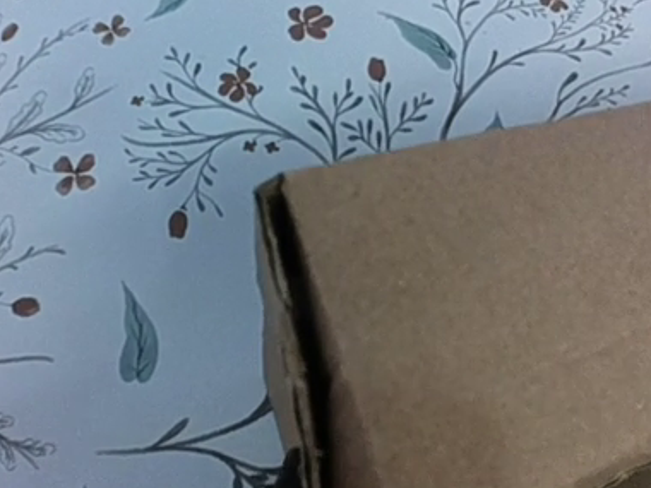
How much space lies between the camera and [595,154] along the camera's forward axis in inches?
2.91

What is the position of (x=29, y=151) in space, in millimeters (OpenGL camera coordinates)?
(-91, 26, -162)

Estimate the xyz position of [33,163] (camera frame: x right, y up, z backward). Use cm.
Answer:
(-8.8, 2.2, -16.0)

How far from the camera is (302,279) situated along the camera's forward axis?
0.065 meters

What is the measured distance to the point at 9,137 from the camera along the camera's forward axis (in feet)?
0.531

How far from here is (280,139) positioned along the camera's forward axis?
17.4 centimetres

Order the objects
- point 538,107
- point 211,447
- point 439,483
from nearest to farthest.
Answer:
point 439,483
point 211,447
point 538,107

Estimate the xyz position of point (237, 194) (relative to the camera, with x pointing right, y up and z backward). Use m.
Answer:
(-0.025, 0.014, -0.166)

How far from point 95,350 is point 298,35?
0.120 metres

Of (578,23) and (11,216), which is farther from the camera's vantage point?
(578,23)

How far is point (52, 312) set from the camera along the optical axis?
0.485ft

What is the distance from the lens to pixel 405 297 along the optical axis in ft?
0.199

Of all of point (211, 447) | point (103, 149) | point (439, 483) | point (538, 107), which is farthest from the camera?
point (538, 107)

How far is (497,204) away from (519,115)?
0.445 feet

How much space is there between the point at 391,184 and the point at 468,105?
133mm

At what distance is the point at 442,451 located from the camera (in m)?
0.052

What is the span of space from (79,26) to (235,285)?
106 millimetres

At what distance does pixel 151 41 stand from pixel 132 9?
1.7cm

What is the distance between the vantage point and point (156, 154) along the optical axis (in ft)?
0.547

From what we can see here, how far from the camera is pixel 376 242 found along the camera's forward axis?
0.209 feet

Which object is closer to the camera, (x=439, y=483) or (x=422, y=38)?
(x=439, y=483)

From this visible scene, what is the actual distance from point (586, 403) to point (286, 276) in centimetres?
3.6

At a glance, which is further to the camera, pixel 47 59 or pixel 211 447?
pixel 47 59
